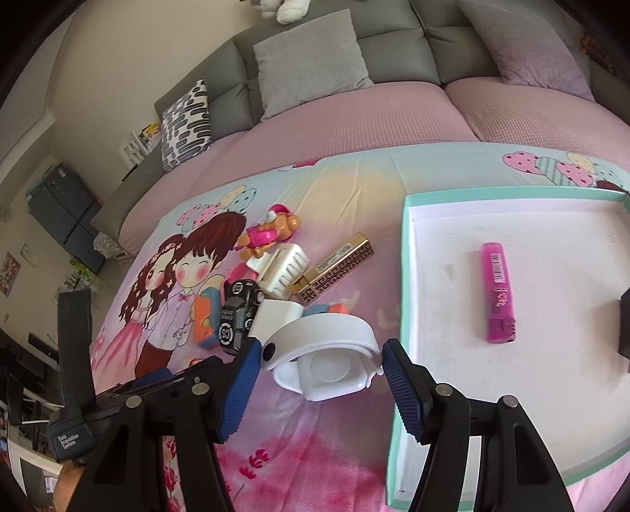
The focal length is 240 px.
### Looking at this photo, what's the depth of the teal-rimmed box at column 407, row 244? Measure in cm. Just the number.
17.5

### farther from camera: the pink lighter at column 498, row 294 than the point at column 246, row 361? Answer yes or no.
Yes

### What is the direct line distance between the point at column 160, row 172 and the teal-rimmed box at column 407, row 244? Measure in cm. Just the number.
152.0

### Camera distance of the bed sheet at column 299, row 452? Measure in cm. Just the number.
14.5

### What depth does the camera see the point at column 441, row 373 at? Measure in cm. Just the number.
13.8

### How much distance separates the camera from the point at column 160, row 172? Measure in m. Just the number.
1.120

